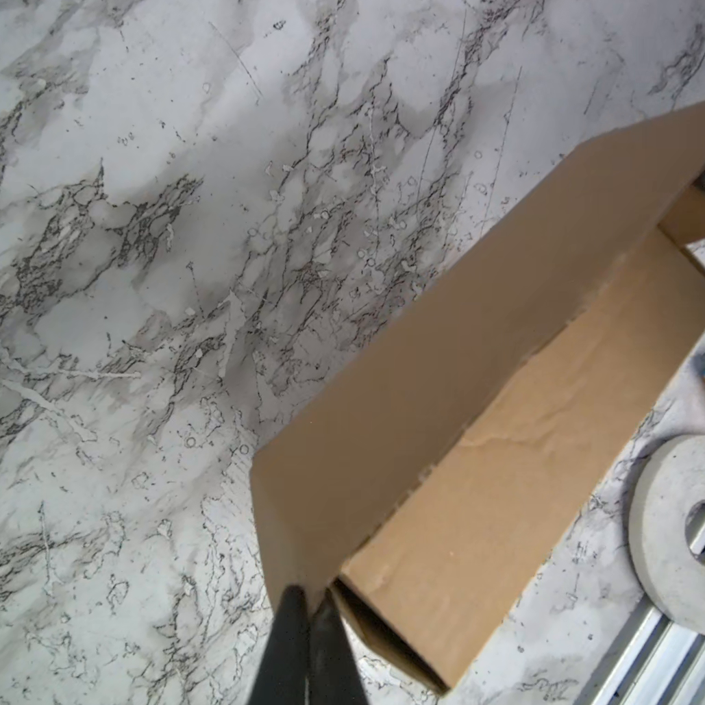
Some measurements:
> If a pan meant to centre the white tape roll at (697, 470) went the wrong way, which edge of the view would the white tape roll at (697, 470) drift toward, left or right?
right
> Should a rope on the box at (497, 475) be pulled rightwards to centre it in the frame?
no
